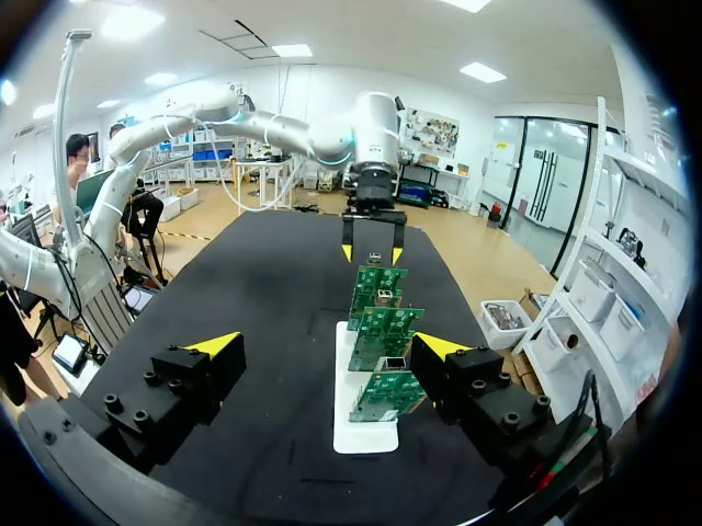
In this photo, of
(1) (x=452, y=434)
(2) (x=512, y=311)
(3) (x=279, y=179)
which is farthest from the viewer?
(3) (x=279, y=179)

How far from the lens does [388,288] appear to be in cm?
30.5

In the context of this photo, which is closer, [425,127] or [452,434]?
[452,434]

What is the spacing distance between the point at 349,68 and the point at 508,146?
3250mm

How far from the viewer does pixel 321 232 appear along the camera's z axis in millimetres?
713

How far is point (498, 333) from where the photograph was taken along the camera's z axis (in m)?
1.086

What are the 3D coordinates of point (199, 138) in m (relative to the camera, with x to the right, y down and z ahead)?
(-2.804, -2.397, 3.707)

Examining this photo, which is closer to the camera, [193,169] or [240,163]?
[240,163]

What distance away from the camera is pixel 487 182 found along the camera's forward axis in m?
3.828

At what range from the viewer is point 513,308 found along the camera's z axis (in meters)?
1.282

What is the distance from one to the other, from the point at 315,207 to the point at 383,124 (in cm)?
271.5

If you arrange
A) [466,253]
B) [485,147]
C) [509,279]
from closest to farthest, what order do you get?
[509,279]
[466,253]
[485,147]

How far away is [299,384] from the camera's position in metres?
0.281

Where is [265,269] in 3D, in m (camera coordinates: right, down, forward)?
(-0.160, 0.031, 0.514)

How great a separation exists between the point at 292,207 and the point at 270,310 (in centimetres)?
276.2

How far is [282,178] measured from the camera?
9.793 ft

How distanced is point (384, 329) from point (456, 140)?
4663 mm

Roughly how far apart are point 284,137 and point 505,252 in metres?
3.198

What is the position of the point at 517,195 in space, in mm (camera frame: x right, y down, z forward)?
(3216, -1064, 3095)

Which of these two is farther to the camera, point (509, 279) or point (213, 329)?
point (509, 279)

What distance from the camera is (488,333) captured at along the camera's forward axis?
1.166 metres

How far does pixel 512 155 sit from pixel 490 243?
77.76 inches

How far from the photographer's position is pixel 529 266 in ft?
7.491
